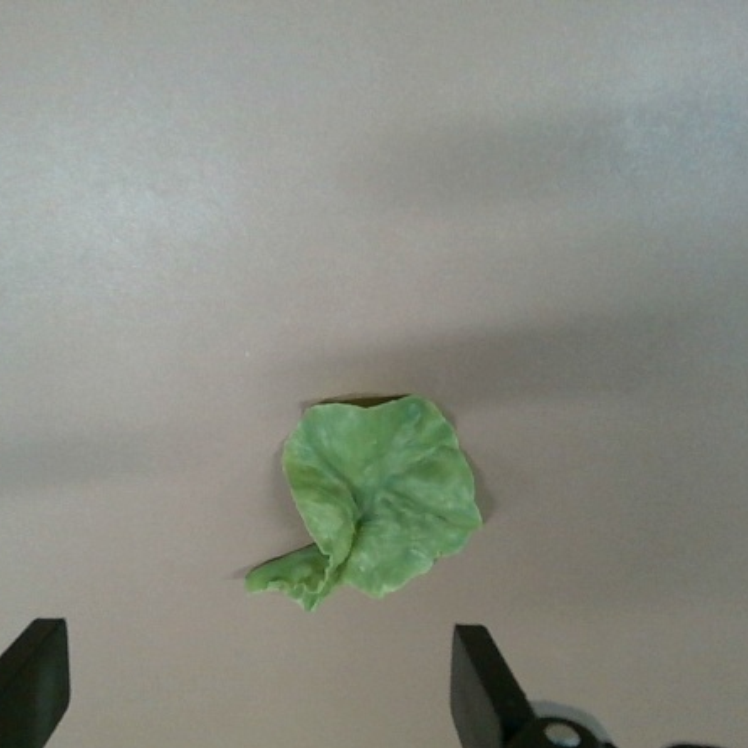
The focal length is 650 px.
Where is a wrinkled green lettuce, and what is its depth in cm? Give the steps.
Pixel: (377, 474)
Endpoints: (334, 403), (372, 596)
Span in the image = √((372 - 334)² + (596 - 403)²) = 197 px
True span ≈ 10.9 cm
Distance from the camera = focal length · true span / span in the image = 650 · 10.9 / 197 = 36.0 cm
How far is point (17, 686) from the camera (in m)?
0.123
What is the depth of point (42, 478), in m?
0.362
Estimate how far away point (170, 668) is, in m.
0.399
